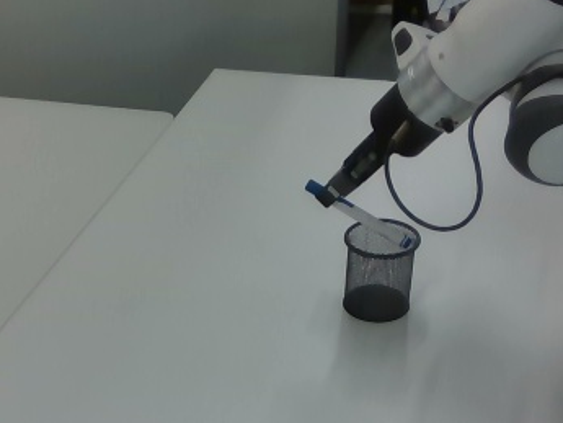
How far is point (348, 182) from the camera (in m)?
1.12
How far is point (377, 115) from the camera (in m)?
1.09
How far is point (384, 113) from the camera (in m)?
1.08
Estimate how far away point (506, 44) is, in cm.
95.6
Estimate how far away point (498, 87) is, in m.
1.02
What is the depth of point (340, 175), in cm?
112.0
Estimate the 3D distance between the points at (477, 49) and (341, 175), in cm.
20.4
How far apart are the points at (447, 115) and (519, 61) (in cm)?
8.9
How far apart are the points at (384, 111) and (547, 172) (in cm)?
19.9
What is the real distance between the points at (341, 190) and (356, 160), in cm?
3.9
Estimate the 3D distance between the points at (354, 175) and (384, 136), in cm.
5.2
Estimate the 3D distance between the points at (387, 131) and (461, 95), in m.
0.09
